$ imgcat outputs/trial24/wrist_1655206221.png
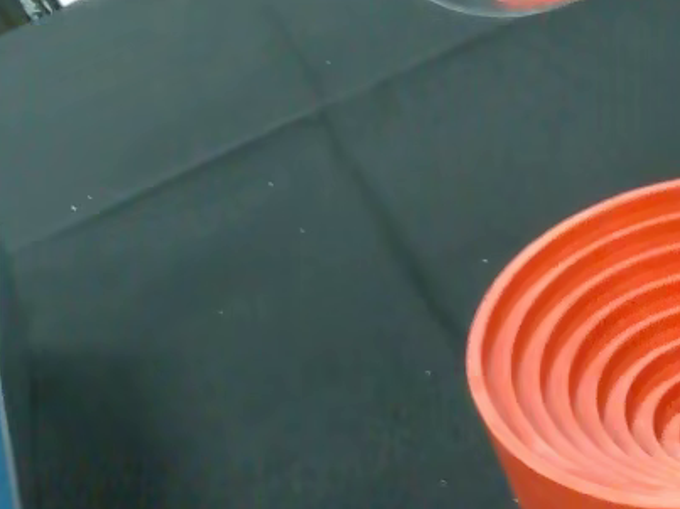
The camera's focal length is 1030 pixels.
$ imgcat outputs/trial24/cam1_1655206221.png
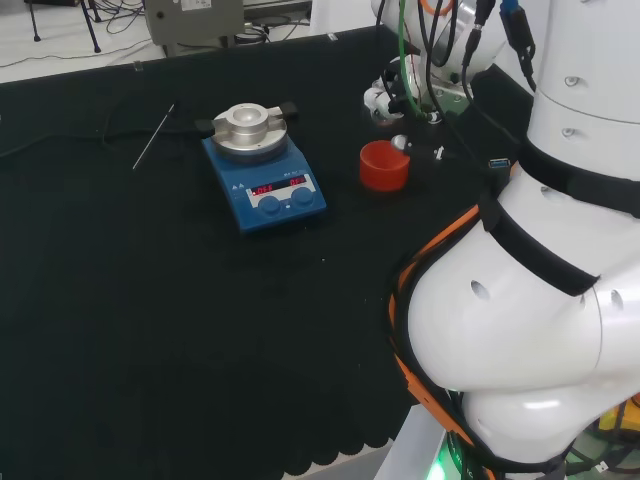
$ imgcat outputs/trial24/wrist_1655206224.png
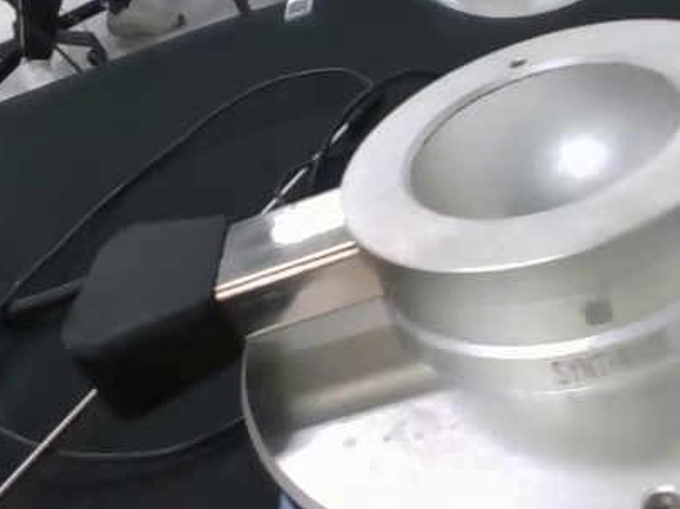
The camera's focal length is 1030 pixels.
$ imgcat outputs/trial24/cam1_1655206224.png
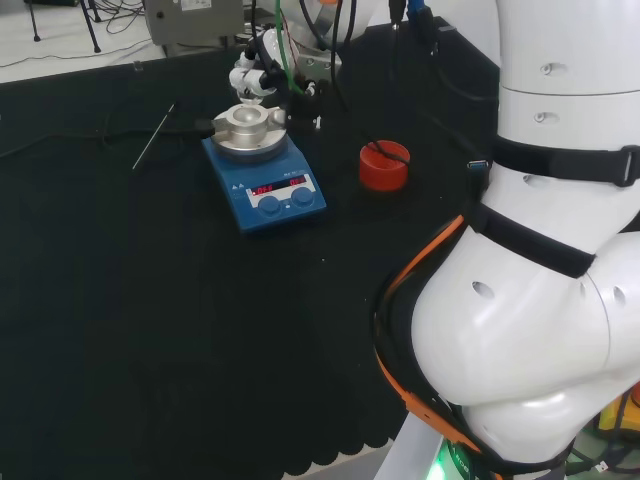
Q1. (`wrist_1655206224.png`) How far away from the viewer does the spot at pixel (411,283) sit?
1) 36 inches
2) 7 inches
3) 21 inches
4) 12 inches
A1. 2) 7 inches

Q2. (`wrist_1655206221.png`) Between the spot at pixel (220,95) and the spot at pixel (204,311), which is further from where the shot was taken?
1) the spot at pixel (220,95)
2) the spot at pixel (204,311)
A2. 1) the spot at pixel (220,95)

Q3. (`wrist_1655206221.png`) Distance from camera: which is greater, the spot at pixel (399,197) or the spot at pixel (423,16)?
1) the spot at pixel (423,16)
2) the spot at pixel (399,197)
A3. 1) the spot at pixel (423,16)

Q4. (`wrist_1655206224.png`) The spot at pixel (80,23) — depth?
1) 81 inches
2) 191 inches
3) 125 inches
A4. 3) 125 inches

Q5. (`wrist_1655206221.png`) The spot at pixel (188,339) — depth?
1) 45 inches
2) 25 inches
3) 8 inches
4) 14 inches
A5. 4) 14 inches

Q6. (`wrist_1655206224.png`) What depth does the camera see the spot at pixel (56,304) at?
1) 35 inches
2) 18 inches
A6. 2) 18 inches

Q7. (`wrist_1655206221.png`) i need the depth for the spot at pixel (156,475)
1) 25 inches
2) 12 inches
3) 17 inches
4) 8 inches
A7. 2) 12 inches

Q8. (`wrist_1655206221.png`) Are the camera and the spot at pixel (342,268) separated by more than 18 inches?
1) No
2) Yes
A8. 1) No

